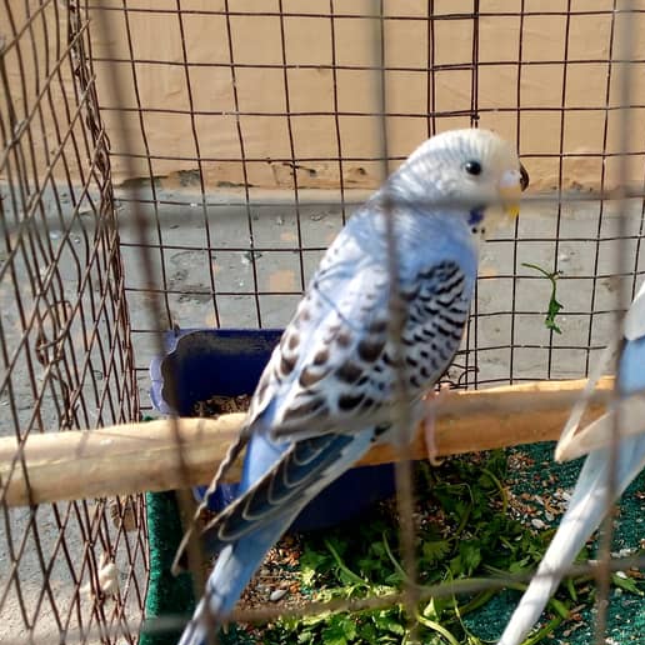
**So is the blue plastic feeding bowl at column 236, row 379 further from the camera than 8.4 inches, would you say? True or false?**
true

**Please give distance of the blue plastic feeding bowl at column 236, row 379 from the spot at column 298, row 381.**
A string stretched from the blue plastic feeding bowl at column 236, row 379 to the spot at column 298, row 381 would measure 16.3 centimetres.

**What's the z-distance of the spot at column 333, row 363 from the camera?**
From the viewpoint of this photo, the spot at column 333, row 363 is 37.5 centimetres away.

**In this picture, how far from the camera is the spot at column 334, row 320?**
The range from the camera to the spot at column 334, row 320 is 38.1 centimetres.

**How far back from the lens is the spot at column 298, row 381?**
In this image, the depth of the spot at column 298, row 381 is roughly 37.5 centimetres.

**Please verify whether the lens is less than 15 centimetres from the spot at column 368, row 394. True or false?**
false

